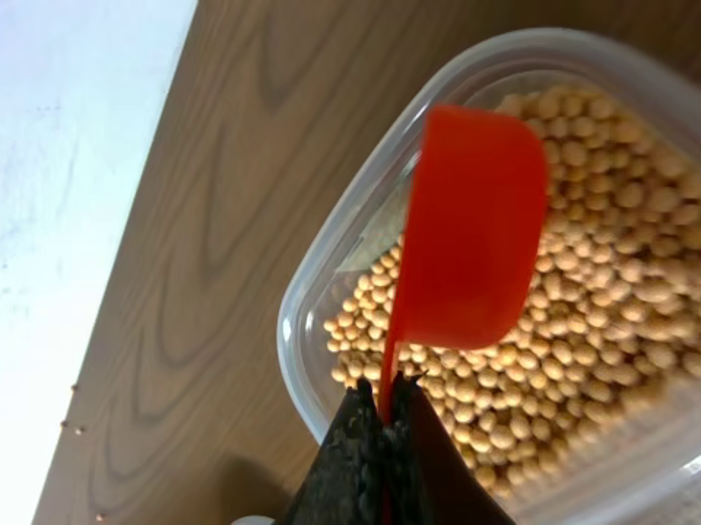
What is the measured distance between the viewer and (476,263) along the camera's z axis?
0.095 metres

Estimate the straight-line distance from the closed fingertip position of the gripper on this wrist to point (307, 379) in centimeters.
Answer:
9.3

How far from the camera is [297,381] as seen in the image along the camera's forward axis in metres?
0.184

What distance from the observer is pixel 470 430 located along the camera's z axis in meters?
0.164

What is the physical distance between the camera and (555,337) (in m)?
0.151

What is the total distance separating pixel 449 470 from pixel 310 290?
0.120 m

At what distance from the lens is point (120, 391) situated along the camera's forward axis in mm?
455

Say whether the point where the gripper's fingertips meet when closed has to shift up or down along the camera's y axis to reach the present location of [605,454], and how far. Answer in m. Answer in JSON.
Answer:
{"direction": "down", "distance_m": 0.020}

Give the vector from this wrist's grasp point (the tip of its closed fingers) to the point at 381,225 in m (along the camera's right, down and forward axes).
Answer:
(0.007, -0.047, 0.069)

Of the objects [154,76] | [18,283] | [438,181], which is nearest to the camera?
[438,181]

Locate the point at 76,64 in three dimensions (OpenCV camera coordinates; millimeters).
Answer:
(-163, -118, 286)

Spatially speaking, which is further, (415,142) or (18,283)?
(18,283)

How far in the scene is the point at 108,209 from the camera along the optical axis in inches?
14.93

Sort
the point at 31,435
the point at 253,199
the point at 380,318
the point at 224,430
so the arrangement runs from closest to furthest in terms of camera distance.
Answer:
1. the point at 380,318
2. the point at 253,199
3. the point at 224,430
4. the point at 31,435

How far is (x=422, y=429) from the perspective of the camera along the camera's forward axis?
0.234 feet

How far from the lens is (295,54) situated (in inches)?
10.24

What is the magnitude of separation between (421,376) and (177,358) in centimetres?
26.7

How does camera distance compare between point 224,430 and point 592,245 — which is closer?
point 592,245

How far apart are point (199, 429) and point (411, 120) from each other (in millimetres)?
322

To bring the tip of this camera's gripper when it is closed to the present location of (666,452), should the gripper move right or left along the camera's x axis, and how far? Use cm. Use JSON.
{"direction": "right", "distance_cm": 7.4}

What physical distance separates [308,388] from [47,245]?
28.8 cm

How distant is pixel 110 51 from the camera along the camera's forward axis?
0.292 m

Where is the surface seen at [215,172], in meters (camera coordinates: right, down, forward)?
(-0.089, -0.060, 0.318)

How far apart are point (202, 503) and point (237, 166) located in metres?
0.277

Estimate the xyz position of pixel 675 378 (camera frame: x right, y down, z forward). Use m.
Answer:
(0.086, 0.031, 0.121)

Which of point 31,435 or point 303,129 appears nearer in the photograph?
point 303,129

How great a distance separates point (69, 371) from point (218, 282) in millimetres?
275
